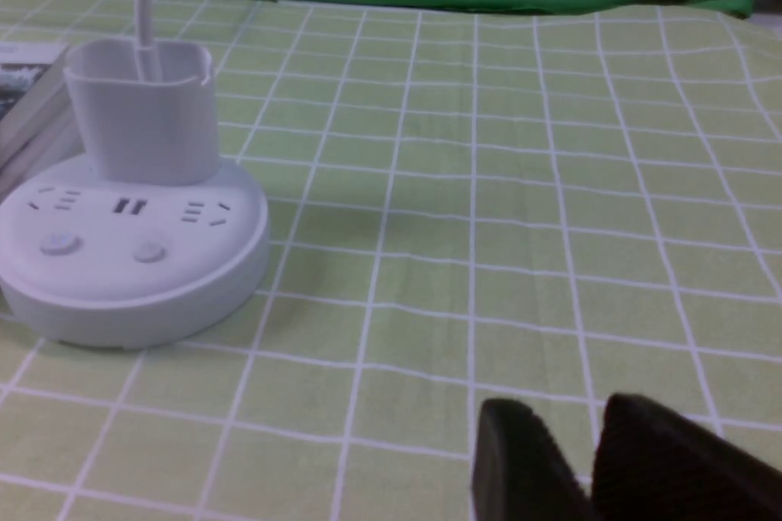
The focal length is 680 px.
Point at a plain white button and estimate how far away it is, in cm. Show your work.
Position in the image: (60, 243)
Opposite edges: (40, 243), (80, 243)
Size in pixels = 80 - 40 = 40 px
Actual size ≈ 1.8 cm
Distance from the camera = focal length × actual size / size in pixels = 680 × 1.8 / 40 = 30.6 cm
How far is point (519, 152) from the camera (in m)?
0.427
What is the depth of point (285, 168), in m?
0.415
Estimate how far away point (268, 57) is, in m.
0.533
